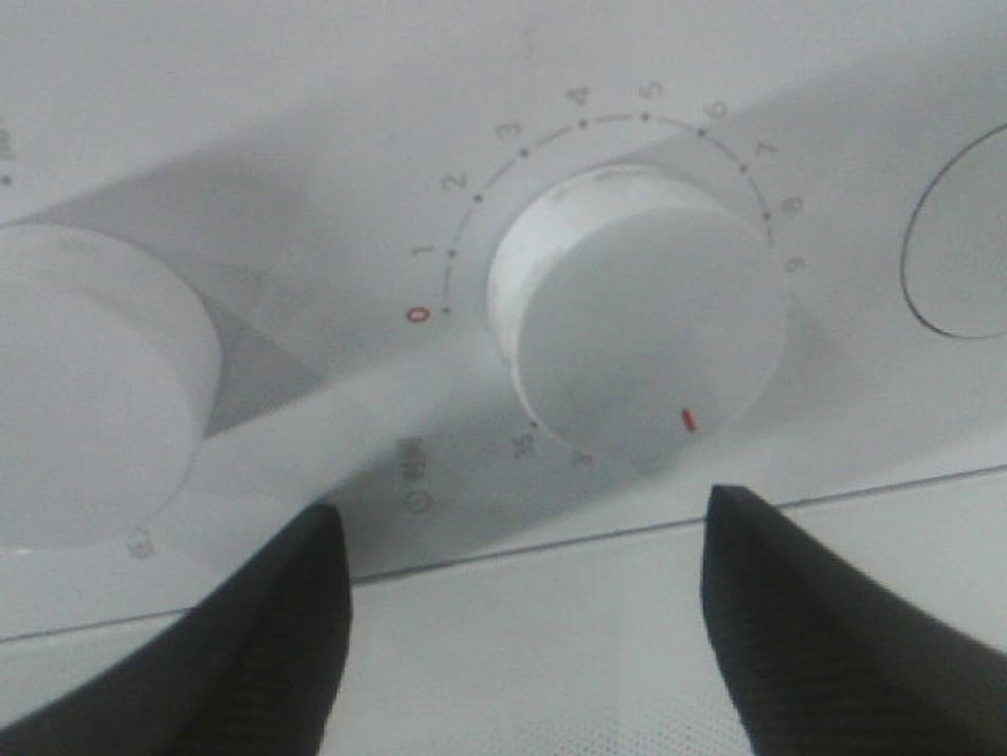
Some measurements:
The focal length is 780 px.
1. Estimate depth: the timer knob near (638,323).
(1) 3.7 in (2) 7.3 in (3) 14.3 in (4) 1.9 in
1
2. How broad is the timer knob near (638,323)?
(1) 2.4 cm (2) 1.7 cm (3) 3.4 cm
3
